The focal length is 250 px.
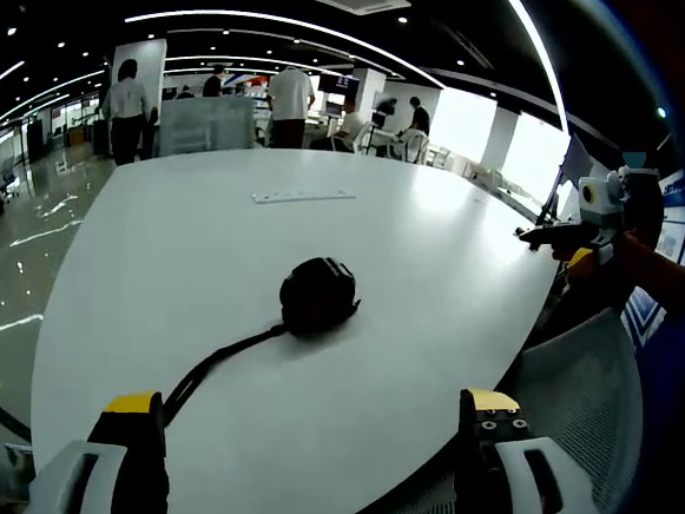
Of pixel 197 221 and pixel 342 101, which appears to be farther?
pixel 342 101

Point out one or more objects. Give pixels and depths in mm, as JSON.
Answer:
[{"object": "tape measure", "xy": [318, 292], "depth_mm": 264}]

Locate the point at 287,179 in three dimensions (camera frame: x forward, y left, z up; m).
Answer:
(0.686, 0.156, 0.224)

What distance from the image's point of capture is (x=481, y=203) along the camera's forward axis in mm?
1110

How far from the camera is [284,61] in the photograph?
202.21 inches

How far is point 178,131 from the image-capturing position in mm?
859

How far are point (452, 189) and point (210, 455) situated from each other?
4.311ft

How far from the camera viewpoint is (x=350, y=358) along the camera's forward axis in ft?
0.868

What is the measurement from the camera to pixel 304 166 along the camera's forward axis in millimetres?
833

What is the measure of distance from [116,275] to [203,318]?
0.180 meters

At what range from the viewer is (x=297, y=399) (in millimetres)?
211

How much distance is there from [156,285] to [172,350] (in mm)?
113

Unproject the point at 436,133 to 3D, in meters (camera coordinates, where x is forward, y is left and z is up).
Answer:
(5.205, -2.307, 2.967)

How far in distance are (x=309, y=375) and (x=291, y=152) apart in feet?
3.141

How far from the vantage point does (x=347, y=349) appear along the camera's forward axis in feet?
0.899

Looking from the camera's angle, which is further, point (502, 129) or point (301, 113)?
point (502, 129)

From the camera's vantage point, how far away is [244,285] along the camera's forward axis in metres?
0.316

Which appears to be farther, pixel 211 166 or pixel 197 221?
pixel 211 166
